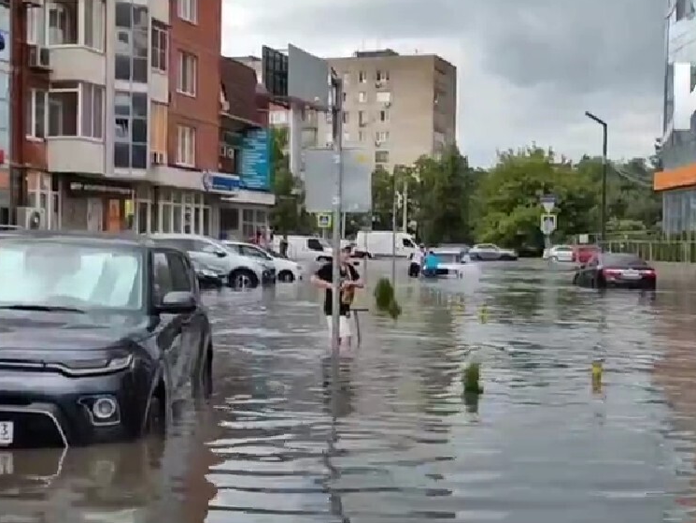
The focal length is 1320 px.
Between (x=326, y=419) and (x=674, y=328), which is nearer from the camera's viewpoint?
(x=326, y=419)

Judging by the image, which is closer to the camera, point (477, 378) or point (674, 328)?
point (477, 378)

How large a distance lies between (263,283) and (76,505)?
3649 cm

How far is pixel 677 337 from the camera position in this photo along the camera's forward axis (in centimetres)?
2185

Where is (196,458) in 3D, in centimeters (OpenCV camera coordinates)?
(-107, 139, 938)

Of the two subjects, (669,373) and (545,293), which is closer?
(669,373)

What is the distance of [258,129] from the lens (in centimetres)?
6699

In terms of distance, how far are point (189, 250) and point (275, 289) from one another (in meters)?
3.39

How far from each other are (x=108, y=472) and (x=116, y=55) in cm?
4091

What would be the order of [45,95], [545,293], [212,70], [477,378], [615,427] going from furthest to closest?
[212,70], [45,95], [545,293], [477,378], [615,427]

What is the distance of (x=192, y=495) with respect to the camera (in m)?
8.10

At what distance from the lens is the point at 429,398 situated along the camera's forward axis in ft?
43.0

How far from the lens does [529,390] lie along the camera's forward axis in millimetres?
13792

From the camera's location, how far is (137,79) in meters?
49.0

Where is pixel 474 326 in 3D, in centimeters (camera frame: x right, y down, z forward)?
(226, 117, 2369)

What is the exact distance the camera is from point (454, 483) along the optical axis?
8.52 m

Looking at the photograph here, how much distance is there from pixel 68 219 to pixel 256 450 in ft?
129

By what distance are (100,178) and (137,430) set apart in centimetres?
4006

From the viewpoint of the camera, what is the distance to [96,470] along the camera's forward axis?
8659mm

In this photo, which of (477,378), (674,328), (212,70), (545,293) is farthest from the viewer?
(212,70)

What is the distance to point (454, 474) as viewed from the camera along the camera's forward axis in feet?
29.0

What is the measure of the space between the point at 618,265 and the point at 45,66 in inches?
787

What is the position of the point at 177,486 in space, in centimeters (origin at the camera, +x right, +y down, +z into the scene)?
(-107, 142, 835)
